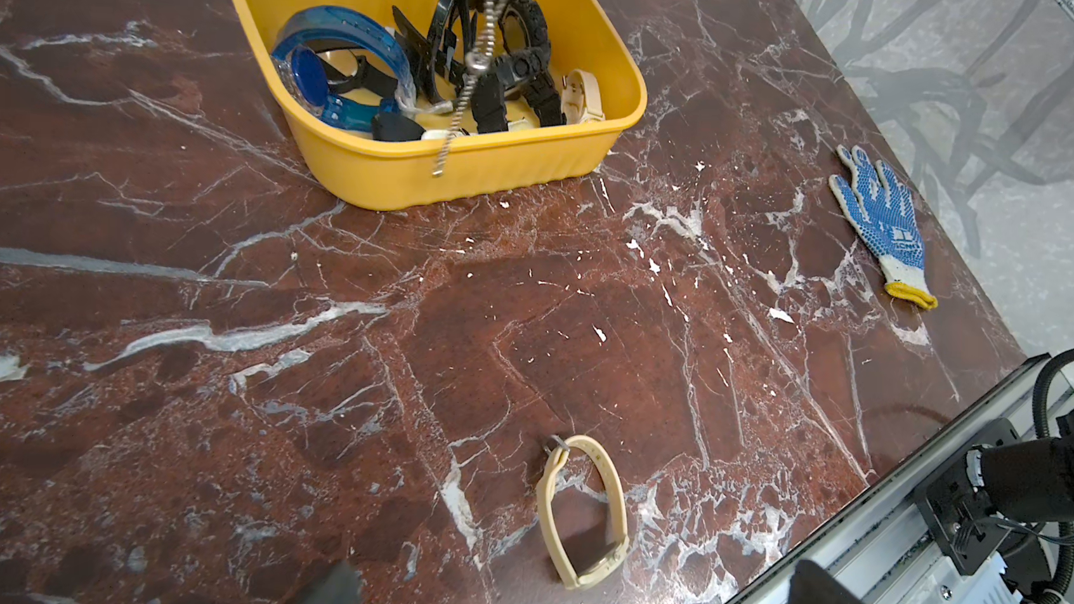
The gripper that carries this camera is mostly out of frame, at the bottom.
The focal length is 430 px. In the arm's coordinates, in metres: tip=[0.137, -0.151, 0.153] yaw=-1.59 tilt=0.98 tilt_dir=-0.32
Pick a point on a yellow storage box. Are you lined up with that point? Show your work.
Yellow storage box: at (472, 170)
Spot straight below the gripper: (461, 572)
Offset right in the picture: about -0.024 m (measured in the arm's xy plane; from this camera angle, the point appears right of the landing spot)
Offset up in the picture: about 0.210 m
Picture right, in the arm's axes = (cos(yaw), sin(yaw)) = (cos(-1.59), sin(-1.59)) = (-0.019, -1.000)
Picture up, in the arm's axes = (-sin(yaw), cos(yaw)) = (1.000, -0.019)
Move = offset right * picture right + offset up * picture up = -0.024 * (-0.019, -1.000) + 0.210 * (1.000, -0.019) = (0.210, 0.020) m
New position = tip + move = (0.137, -0.151) + (0.210, 0.020) = (0.347, -0.131) m
Distance to move = sqrt(0.210^2 + 0.020^2) = 0.211 m
Lined up (within 0.02 m)? 0.211 >= 0.02, so no
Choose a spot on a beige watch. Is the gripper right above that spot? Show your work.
Beige watch: at (612, 487)
Spot straight below the gripper: (461, 572)
Offset right in the picture: about 0.083 m
Offset up in the picture: about 0.043 m
Picture right, in the arm's axes = (cos(yaw), sin(yaw)) = (cos(-1.59), sin(-1.59)) = (-0.019, -1.000)
Picture up, in the arm's axes = (-sin(yaw), cos(yaw)) = (1.000, -0.019)
Move = offset right * picture right + offset up * picture up = 0.083 * (-0.019, -1.000) + 0.043 * (1.000, -0.019) = (0.041, -0.084) m
New position = tip + move = (0.137, -0.151) + (0.041, -0.084) = (0.178, -0.235) m
Distance to move = sqrt(0.041^2 + (-0.084)^2) = 0.093 m
Lined up (within 0.02 m)? 0.093 >= 0.02, so no
